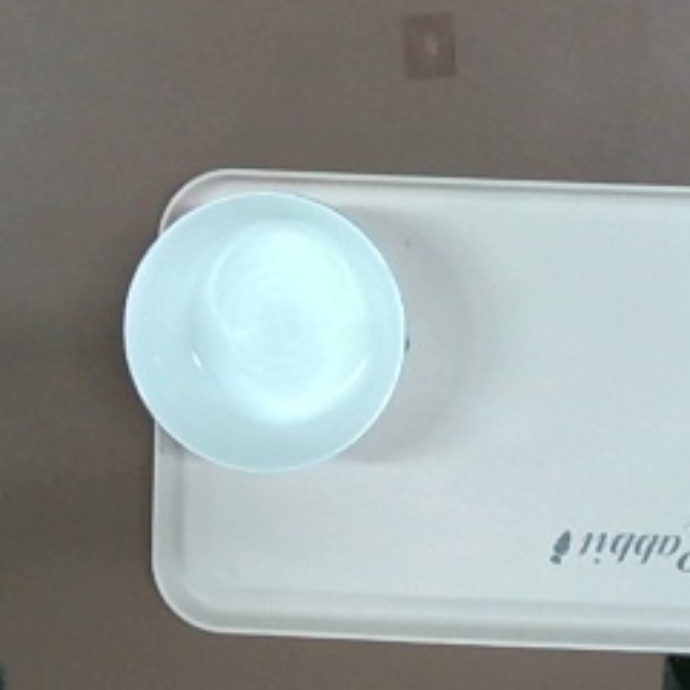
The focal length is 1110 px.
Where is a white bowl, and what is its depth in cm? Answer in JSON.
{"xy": [264, 333], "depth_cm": 50.7}
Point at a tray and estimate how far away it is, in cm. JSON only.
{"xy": [582, 465], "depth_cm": 52.5}
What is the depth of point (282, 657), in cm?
53.5
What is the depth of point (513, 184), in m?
0.516
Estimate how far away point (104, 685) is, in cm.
53.8
